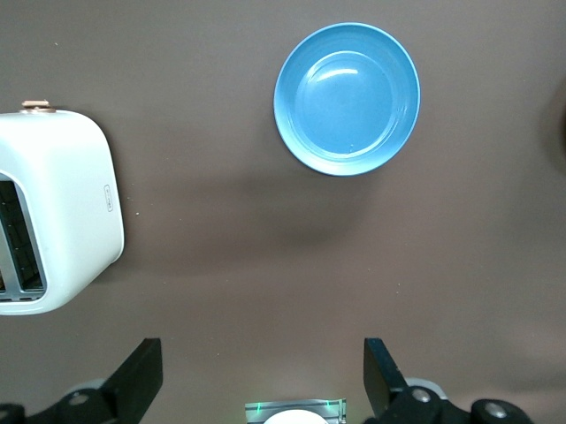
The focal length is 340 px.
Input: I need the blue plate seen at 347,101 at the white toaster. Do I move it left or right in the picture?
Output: Left
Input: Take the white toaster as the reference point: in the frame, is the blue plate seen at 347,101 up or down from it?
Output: Up
